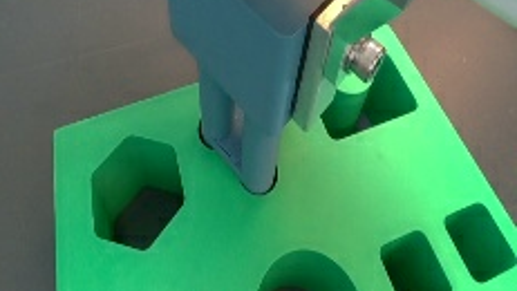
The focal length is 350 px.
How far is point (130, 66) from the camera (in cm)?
29.5
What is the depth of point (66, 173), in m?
0.195
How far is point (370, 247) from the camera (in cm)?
17.7
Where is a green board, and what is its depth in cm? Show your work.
Location: (392, 227)
Edges: (57, 212), (504, 212)
Apparent span = 504 − 57 = 447 px
Real span ≈ 23.8 cm
Depth = focal length × real span ÷ apparent span = 350 × 23.8 ÷ 447 = 18.6 cm
